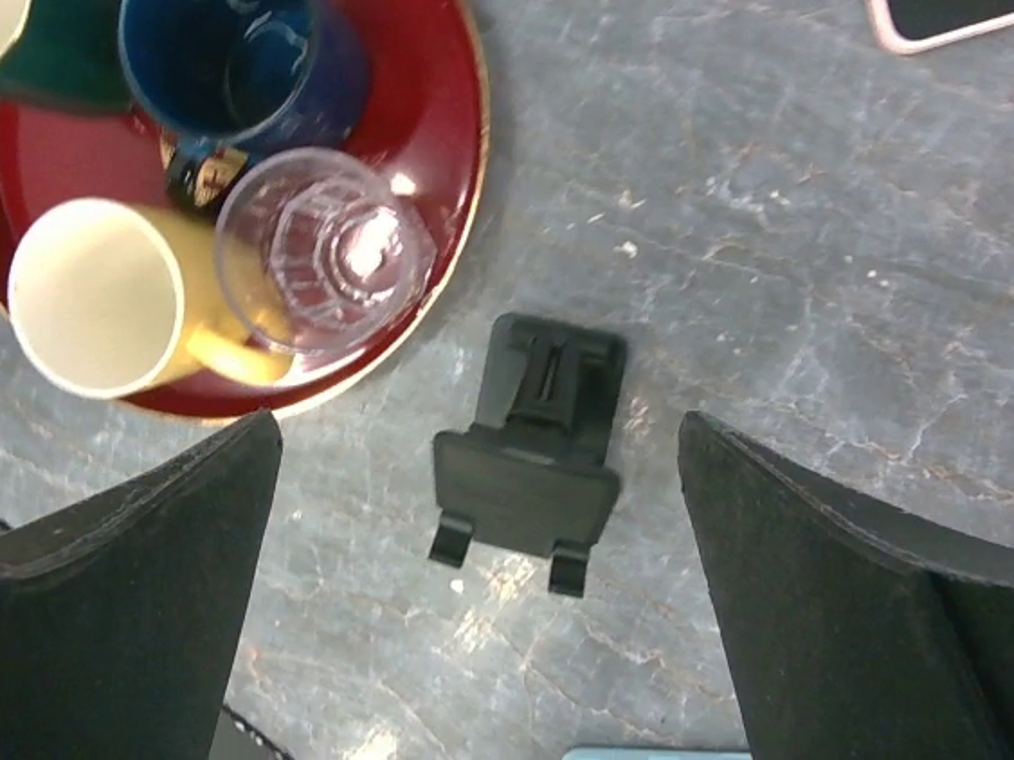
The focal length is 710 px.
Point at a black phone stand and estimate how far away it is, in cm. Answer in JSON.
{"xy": [523, 481], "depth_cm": 25.7}
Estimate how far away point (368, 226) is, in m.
0.360
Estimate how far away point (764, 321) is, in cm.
35.0
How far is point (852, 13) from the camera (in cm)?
33.3
